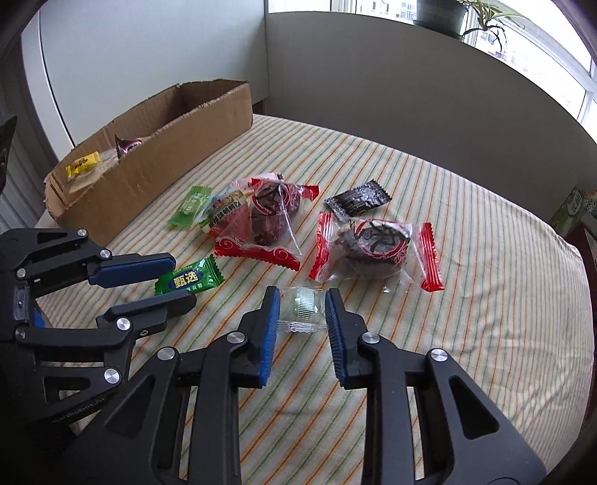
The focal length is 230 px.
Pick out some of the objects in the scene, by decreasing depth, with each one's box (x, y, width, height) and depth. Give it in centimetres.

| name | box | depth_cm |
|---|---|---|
| green candy wrapper | [168, 186, 44, 43] | 18.8 |
| cardboard box | [45, 79, 208, 166] | 17.3 |
| red clear snack package | [214, 179, 105, 92] | 14.6 |
| red clear snack package | [309, 212, 136, 80] | 13.3 |

